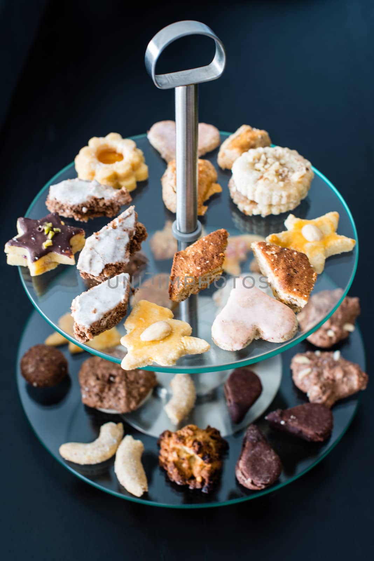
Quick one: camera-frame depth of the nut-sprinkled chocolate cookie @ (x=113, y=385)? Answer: 64.8 centimeters
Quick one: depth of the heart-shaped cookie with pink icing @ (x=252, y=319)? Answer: 52.4 centimeters
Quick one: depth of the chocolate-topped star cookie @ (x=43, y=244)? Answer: 55.5 centimeters
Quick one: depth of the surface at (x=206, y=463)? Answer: 59.7 centimeters
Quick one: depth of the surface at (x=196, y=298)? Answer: 55.4 centimeters
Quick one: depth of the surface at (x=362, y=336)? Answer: 71.4 centimeters
